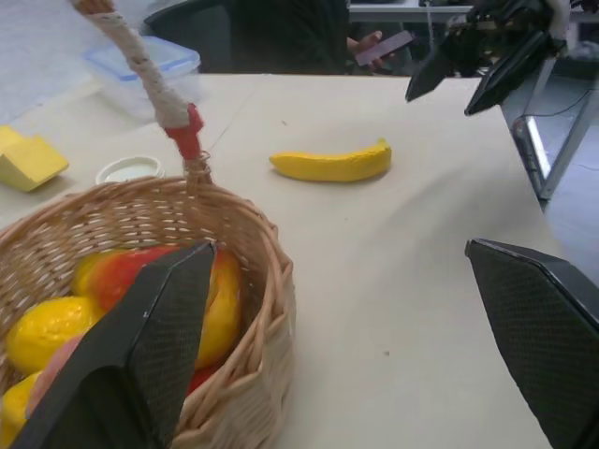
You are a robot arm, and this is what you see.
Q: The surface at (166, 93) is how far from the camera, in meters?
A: 0.209 meters
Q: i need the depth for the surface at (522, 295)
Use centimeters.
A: 7.9 centimeters
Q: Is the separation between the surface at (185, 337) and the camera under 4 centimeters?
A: no
